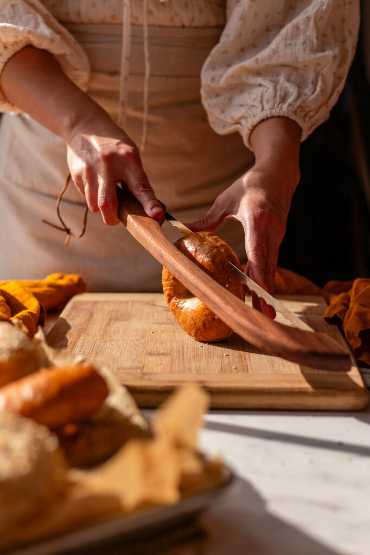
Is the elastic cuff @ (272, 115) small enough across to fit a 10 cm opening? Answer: Yes.
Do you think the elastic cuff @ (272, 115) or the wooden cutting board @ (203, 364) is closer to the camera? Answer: Going with the wooden cutting board.
